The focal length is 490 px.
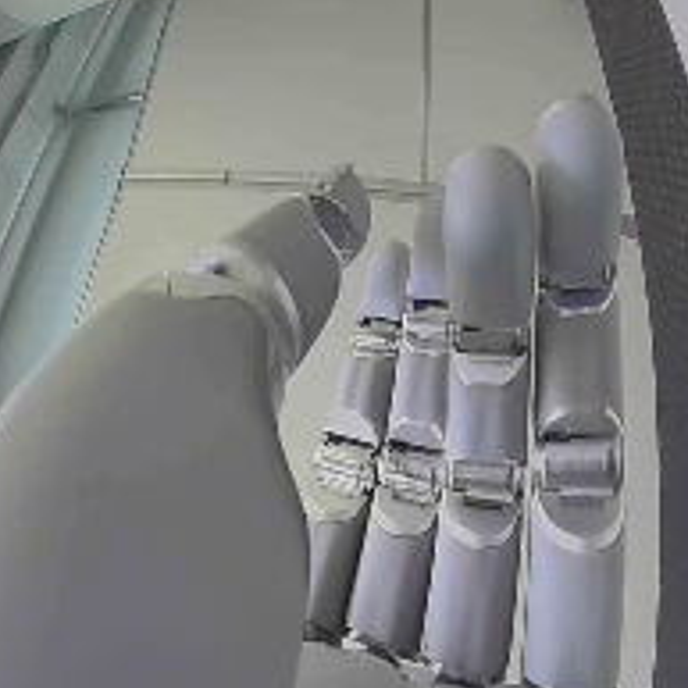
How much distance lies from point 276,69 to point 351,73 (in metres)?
0.220

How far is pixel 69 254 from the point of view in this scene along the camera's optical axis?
4.728 feet

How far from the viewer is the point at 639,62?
1.099ft

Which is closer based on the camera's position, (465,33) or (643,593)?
(643,593)

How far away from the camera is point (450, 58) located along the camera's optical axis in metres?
1.228

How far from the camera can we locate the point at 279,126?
1245 millimetres

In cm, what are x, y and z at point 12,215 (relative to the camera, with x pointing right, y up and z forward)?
(-125.3, 41.4, 154.9)

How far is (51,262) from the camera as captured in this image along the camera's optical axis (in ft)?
4.753

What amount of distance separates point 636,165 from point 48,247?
66.43 inches

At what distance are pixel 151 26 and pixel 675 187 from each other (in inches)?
74.16

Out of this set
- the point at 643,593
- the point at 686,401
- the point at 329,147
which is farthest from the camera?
the point at 329,147

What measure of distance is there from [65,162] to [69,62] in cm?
39.5

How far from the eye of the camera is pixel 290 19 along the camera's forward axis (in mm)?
1357

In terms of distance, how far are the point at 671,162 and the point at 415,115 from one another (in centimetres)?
96.6

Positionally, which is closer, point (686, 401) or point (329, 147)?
point (686, 401)

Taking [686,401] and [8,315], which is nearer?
[686,401]

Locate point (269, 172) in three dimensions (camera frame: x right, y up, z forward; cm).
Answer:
(-18.5, 35.3, 120.8)

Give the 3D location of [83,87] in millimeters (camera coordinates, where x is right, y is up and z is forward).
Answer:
(-1009, 845, 1656)

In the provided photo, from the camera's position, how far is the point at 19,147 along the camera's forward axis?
1.522 meters

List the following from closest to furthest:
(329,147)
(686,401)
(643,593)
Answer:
(686,401) → (643,593) → (329,147)

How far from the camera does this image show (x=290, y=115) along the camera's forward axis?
1.251m

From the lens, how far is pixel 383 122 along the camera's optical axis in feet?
3.931

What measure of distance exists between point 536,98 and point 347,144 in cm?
49.7
